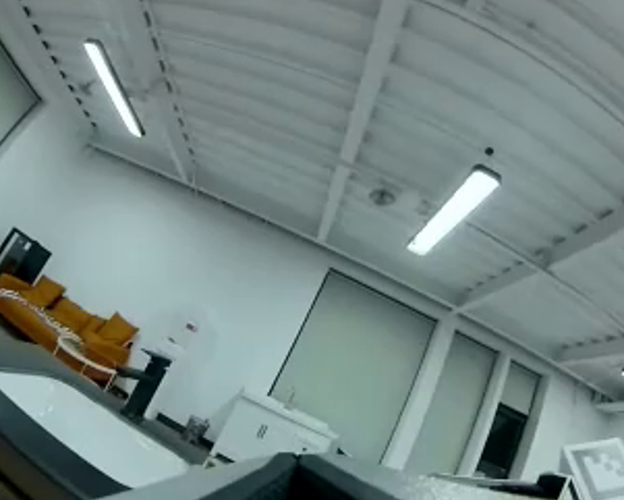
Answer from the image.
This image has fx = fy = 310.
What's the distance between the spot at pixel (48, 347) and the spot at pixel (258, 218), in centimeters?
295.8 centimeters
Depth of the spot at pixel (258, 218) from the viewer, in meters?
4.171 meters
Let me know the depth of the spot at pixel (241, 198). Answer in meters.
4.021 meters
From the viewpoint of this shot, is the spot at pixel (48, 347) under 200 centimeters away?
No
